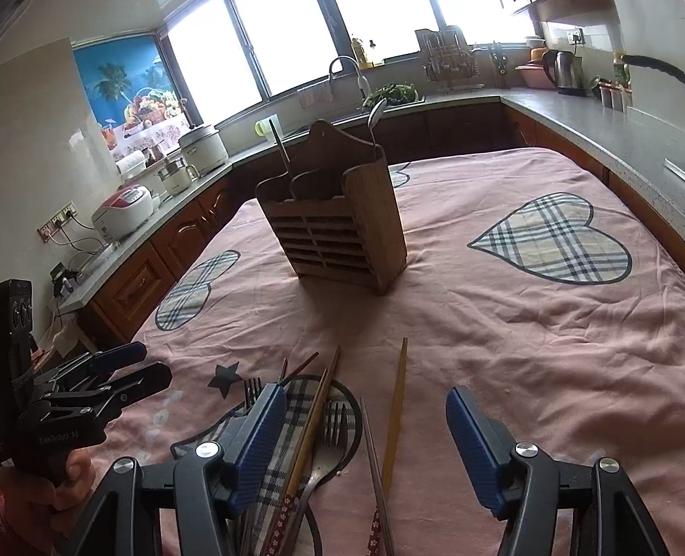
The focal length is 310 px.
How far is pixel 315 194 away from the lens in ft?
1.067

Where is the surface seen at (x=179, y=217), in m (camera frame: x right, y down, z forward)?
(-0.755, -0.294, 1.266)

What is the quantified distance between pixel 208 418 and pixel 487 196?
48.2 cm

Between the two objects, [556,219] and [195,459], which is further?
[556,219]

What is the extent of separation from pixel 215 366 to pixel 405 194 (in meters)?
0.411

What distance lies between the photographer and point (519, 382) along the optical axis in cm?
18.7

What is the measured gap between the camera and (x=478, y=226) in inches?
14.88

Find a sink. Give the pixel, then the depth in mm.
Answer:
(349,117), 1388 mm

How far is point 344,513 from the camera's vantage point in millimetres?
164

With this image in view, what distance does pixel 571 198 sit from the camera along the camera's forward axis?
344mm

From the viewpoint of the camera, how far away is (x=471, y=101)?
111.6cm

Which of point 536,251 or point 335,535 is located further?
point 536,251

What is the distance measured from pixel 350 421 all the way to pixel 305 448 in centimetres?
4.2

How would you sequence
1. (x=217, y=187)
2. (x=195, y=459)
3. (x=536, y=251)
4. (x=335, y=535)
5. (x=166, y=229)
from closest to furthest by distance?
1. (x=195, y=459)
2. (x=335, y=535)
3. (x=536, y=251)
4. (x=166, y=229)
5. (x=217, y=187)

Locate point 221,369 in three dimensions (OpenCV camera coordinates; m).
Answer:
(-0.138, 0.100, 0.317)

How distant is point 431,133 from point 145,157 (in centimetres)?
175.1

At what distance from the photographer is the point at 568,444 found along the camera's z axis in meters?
0.134

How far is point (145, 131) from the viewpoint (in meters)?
1.721

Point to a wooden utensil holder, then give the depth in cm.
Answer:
[335, 222], 30.5 cm
